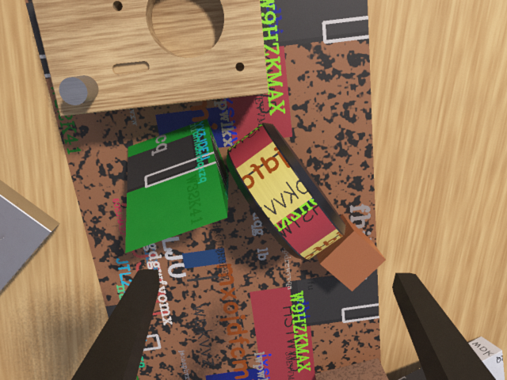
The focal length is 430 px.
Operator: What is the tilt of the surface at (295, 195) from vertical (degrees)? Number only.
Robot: 79
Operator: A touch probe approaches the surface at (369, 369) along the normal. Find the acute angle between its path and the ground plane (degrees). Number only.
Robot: 0
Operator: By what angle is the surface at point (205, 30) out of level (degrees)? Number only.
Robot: 0
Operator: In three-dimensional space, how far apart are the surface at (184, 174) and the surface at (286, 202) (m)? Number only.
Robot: 0.071
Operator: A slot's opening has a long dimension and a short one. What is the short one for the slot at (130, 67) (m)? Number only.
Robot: 0.006
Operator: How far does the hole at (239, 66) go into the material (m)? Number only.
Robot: 0.008
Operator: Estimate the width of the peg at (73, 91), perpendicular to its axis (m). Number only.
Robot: 0.014
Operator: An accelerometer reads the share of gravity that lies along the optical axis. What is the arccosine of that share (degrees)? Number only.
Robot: 18
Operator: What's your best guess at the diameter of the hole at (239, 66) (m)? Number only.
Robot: 0.005
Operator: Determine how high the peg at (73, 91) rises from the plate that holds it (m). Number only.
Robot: 0.019
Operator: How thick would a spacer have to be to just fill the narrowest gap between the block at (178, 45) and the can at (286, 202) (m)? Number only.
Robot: 0.018
